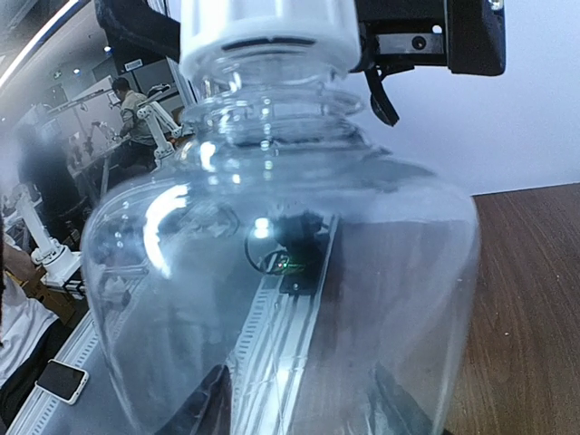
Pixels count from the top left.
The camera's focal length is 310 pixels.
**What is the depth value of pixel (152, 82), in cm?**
About 76.9 centimetres.

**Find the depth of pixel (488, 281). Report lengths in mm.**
About 419 millimetres.

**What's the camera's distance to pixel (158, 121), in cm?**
About 122.4 centimetres.

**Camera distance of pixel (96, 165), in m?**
About 2.917 metres.

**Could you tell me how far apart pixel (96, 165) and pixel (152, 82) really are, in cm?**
About 280.9 centimetres.

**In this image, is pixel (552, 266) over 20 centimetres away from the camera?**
Yes.

